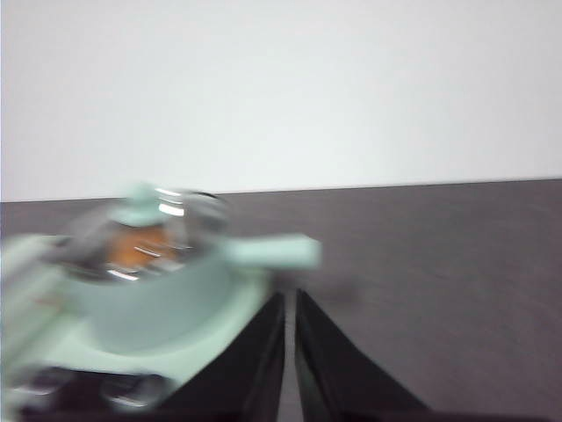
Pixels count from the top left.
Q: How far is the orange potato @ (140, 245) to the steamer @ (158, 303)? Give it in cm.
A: 6.1
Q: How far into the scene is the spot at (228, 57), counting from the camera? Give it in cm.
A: 72.0
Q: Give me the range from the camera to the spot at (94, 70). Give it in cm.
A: 77.5
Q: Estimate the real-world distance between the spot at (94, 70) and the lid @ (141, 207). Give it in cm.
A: 54.7
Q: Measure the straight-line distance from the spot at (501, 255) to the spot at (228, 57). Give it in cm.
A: 54.9
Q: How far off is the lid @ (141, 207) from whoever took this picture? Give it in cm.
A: 36.5
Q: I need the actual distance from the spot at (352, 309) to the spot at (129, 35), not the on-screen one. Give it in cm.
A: 63.3
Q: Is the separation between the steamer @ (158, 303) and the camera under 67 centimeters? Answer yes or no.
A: Yes.
